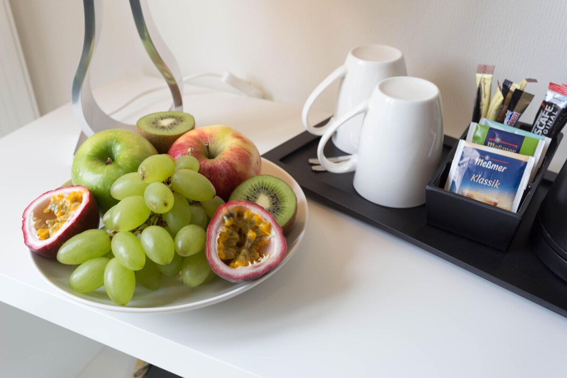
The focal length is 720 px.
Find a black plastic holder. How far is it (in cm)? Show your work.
Position in the image: (477, 210)
Edges: (427, 215), (533, 196)
Size in the image = sqrt((533 - 427)^2 + (215 - 196)^2) = 108 px
Physical size ≈ 9.2 cm
Distance from the camera = focal length * physical size / size in the image = 720 * 9.2 / 108 = 61.3 cm
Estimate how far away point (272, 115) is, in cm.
87.1
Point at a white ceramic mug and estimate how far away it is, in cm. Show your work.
Position in the image: (394, 142)
Edges: (373, 202), (416, 77)
Size in the image = sqrt((416 - 373)^2 + (202 - 77)^2) = 132 px
Physical size ≈ 11.9 cm
Distance from the camera = focal length * physical size / size in the image = 720 * 11.9 / 132 = 64.9 cm
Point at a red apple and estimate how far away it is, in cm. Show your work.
Position in the image: (220, 156)
Edges: (181, 136), (258, 173)
Size in the image = sqrt((258 - 181)^2 + (173 - 136)^2) = 85 px
Physical size ≈ 7.9 cm
Distance from the camera = focal length * physical size / size in the image = 720 * 7.9 / 85 = 66.9 cm
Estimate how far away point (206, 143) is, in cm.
66.6
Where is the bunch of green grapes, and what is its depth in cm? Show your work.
Position in the image: (147, 232)
Edges: (79, 292), (206, 178)
Size in the image = sqrt((206 - 79)^2 + (292 - 178)^2) = 171 px
Physical size ≈ 13.6 cm
Distance from the camera = focal length * physical size / size in the image = 720 * 13.6 / 171 = 57.3 cm
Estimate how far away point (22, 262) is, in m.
0.630
